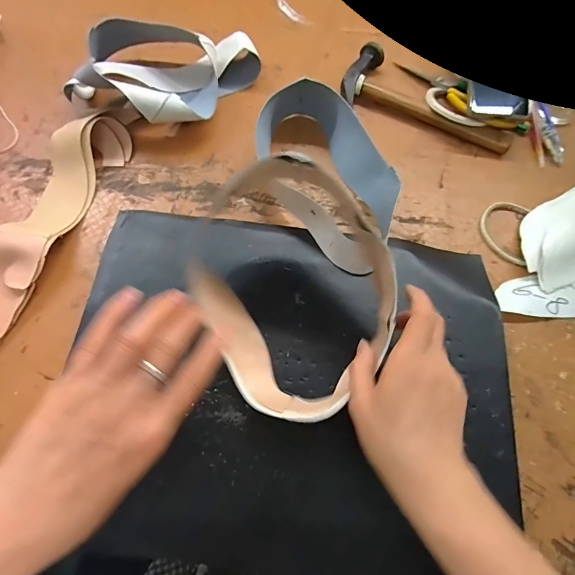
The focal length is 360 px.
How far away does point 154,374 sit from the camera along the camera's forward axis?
0.740 feet

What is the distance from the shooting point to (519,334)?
38.0 centimetres

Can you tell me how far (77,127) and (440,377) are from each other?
1.533 feet

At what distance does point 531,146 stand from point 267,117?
0.352 m

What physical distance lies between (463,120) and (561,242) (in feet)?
0.641

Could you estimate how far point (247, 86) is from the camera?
502mm

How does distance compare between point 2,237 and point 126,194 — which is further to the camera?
point 126,194

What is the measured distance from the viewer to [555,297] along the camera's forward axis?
15.51 inches

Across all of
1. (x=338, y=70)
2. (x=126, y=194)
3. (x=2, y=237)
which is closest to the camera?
(x=2, y=237)

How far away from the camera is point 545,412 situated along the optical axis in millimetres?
348

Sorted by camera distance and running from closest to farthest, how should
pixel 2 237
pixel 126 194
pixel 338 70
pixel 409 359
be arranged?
pixel 409 359
pixel 2 237
pixel 126 194
pixel 338 70

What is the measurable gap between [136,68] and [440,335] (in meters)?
0.499

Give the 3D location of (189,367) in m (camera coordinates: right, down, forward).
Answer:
(-0.067, 0.054, 0.245)

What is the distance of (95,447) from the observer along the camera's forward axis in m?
0.205

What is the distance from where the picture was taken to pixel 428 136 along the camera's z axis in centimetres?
48.2

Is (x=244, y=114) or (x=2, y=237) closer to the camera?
(x=2, y=237)

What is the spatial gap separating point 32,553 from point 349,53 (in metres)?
0.658

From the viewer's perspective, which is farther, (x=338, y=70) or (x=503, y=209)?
(x=338, y=70)

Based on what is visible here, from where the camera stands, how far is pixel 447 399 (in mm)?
260

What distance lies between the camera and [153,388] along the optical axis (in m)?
0.225

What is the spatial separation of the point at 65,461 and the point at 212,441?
0.134m

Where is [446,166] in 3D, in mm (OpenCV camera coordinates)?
(206, -157, 466)

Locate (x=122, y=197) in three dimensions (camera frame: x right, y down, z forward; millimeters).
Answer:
(-197, -107, 429)
